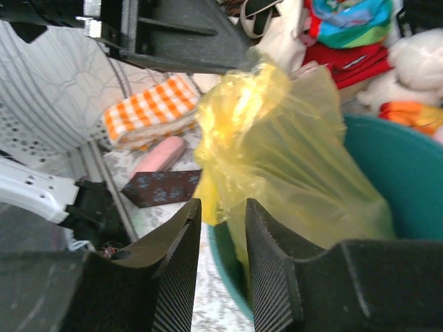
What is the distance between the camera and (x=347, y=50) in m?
0.615

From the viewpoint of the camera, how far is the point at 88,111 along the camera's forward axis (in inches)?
28.16

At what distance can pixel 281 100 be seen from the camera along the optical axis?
0.518 ft

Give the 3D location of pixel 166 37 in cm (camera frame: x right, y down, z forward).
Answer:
(-3.3, -7.9, 15.9)

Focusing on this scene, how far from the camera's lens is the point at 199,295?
46.3 cm

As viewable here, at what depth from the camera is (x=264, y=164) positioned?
0.562ft

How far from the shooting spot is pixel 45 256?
0.034m

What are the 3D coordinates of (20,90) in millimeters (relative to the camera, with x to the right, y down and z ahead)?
(-457, -178, 598)

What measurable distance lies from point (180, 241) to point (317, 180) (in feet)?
0.451

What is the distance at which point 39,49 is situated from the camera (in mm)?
568

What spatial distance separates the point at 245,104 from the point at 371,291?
0.135 metres

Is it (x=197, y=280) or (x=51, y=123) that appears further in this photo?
(x=51, y=123)

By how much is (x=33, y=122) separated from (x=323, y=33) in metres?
0.718

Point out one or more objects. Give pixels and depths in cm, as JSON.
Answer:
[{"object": "bunched bag", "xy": [277, 138], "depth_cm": 16.8}]

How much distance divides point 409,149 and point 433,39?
1.128ft

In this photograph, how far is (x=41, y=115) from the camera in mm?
656

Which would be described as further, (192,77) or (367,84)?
(192,77)

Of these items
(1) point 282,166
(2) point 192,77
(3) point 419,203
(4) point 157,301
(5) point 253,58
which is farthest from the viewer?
(2) point 192,77
